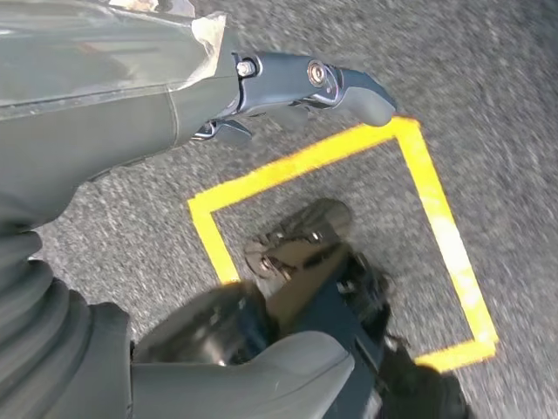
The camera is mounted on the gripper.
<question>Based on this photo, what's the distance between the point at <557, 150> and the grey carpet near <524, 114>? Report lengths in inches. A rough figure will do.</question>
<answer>The distance is about 3 inches.</answer>
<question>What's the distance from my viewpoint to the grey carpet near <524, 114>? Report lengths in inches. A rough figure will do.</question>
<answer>I'd say 24 inches.</answer>
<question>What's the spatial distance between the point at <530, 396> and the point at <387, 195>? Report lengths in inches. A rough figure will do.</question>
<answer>Somewhere around 19 inches.</answer>
